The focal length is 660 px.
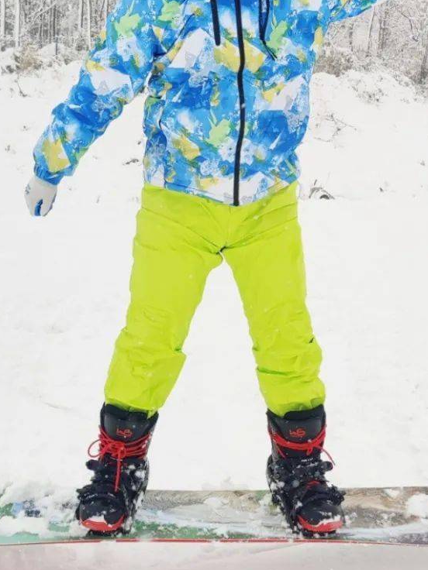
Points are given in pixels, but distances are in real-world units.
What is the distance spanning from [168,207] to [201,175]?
14cm

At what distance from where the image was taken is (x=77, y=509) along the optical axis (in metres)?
2.03

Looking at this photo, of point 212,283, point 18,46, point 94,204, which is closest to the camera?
point 212,283

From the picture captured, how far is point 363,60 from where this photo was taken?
2001 centimetres

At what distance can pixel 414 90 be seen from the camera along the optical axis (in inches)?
759

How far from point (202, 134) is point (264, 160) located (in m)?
0.20

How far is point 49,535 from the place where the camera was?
6.42ft

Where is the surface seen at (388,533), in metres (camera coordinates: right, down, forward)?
(0.49, 0.69, 2.00)

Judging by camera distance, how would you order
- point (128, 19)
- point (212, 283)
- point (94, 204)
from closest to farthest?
point (128, 19), point (212, 283), point (94, 204)

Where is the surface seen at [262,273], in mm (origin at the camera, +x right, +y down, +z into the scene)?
(145, -37, 2009)

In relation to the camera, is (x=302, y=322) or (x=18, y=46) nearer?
(x=302, y=322)

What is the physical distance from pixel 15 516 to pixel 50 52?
63.3ft

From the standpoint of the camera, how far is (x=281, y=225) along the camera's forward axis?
80.0 inches

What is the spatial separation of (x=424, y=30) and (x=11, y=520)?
69.7 feet

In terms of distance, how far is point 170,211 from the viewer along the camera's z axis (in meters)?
1.97

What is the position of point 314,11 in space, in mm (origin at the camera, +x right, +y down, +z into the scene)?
(306, -828, 1926)

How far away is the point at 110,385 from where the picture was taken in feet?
6.62

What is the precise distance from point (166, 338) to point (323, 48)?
1843 centimetres

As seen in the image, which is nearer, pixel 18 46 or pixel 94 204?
pixel 94 204

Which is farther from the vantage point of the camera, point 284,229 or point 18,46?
point 18,46

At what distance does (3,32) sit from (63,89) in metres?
5.91

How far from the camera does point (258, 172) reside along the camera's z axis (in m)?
1.96

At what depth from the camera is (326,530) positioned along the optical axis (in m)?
2.00
